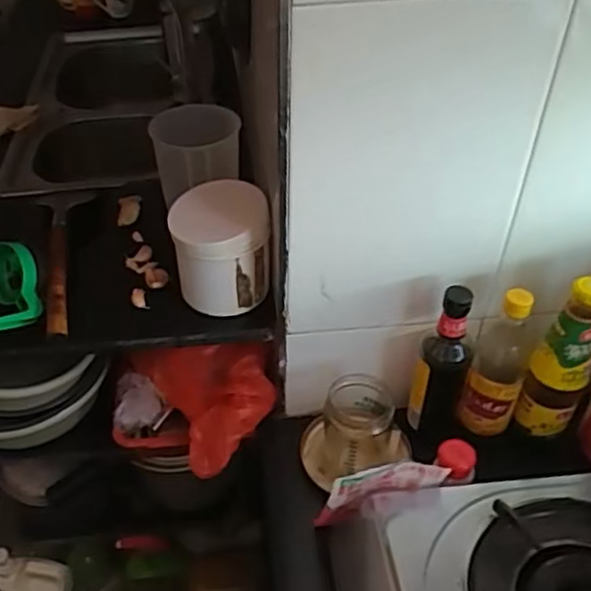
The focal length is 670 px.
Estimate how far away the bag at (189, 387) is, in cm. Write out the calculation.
Edges: (113, 422), (260, 422)
Actual size: about 19.8 cm
Size in pixels = 260 - 113 = 147 px
Distance = focal length * actual size / size in pixels = 670 * 19.8 / 147 = 90.2 cm
